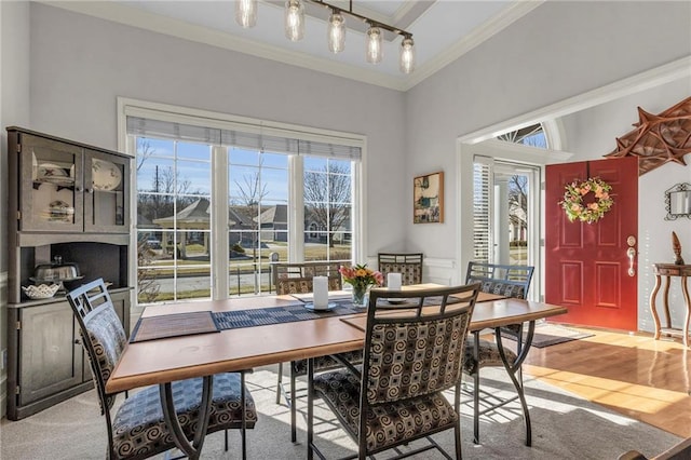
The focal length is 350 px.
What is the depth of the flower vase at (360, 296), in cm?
213.1
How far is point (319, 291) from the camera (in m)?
2.051
